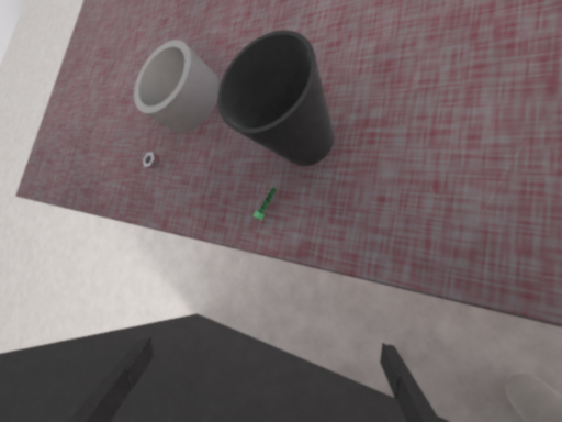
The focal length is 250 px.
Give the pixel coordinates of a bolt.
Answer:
[263,206]

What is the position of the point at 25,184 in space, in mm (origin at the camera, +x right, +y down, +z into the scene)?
(-521, -55, 516)

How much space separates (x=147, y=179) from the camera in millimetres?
343

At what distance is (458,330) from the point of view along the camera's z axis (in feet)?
2.196

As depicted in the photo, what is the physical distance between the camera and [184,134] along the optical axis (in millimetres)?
328

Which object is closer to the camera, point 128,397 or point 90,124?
point 90,124

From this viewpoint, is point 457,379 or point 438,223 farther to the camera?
point 457,379

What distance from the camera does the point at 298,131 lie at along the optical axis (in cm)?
17.2

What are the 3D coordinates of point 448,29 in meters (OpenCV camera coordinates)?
(0.138, -0.150, 0.209)

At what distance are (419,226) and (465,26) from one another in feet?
0.546

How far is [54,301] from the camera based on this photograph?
5.047 feet

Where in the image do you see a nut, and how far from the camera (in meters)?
(152,160), 0.330 meters

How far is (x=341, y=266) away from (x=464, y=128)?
139 millimetres

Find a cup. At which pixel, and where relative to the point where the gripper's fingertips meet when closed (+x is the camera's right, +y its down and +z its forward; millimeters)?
(272, 92), offset (0, -163, 102)

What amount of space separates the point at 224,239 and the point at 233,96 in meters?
0.139

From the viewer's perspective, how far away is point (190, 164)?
0.312 metres

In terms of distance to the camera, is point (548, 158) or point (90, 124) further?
point (90, 124)

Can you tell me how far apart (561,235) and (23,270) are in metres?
2.612

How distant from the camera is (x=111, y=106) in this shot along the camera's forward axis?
16.84 inches

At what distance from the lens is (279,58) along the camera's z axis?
0.620ft
